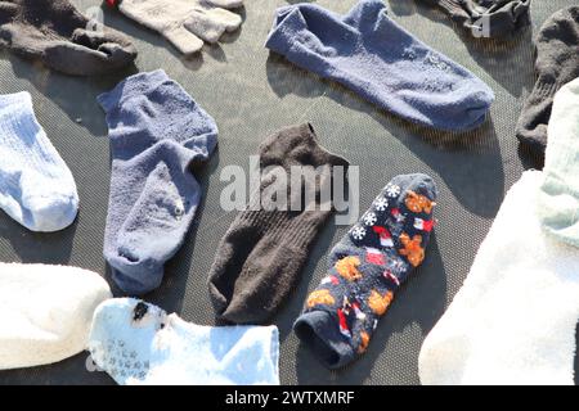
(1) What's the actual width across the christmas patterned sock near (368, 271)?
Solution: 5.7 cm
(2) Quick one: depth of the light blue baby sock near (179, 348)?
Solution: 80.0 cm
(3) Find the distance between the sock near (151, 176) and the christmas patterned sock near (368, 271).
Solution: 19.9 cm
(4) width check, the dark brown sock near (268, 238) vs 10 cm: is it wider
True or false?
Solution: False
(5) Please check if the sock near (151, 176)'s width goes beyond 5 cm. True or false?
Solution: True
(6) What's the depth of the dark brown sock near (268, 238) in this frame?
Solution: 83.2 cm
